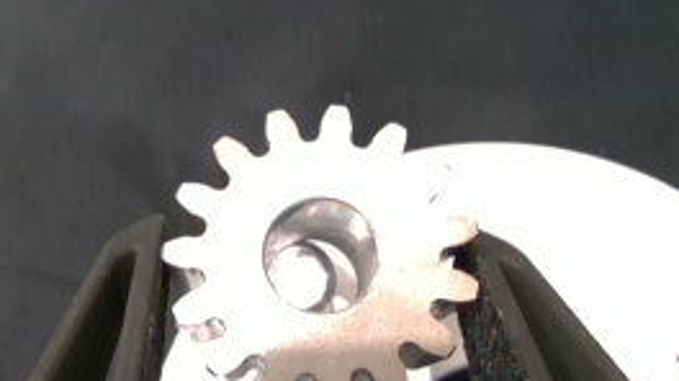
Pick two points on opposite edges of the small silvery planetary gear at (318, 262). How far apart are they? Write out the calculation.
Real size ≈ 3.7 cm
Edge pixels: (204, 348), (431, 178)
Size in the image = √((431 − 204)² + (348 − 178)²) = 284 px
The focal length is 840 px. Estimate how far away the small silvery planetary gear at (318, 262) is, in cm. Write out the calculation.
Distance = focal length × real size / size in the image = 840 × 3.7 / 284 = 10.9 cm
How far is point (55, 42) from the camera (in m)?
0.185
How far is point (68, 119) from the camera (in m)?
0.181
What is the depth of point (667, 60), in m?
0.180
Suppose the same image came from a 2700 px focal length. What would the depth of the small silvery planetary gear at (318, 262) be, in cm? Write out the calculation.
Distance = focal length × real size / size in the image = 2700 × 3.7 / 284 = 35.2 cm
